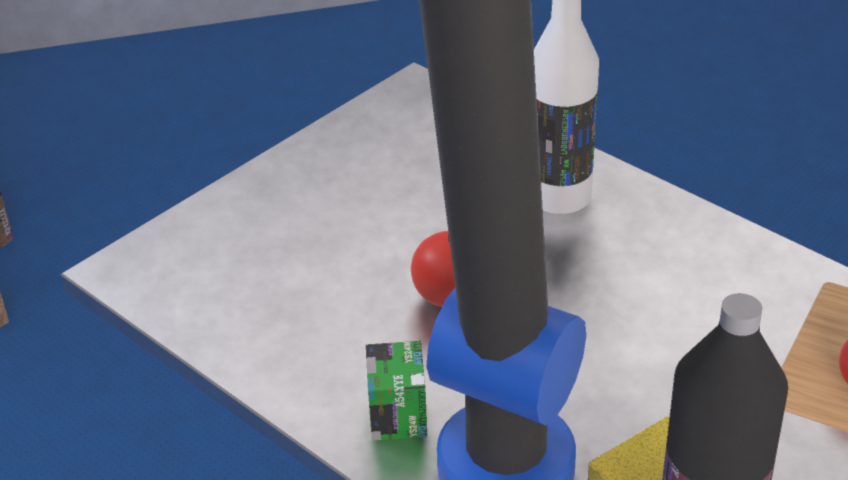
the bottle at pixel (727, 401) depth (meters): 1.07
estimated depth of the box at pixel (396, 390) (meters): 1.35
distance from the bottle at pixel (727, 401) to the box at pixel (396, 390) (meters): 0.37
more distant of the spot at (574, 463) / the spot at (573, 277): spot at (573, 277)
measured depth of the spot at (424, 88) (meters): 1.87
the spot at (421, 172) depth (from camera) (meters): 1.73
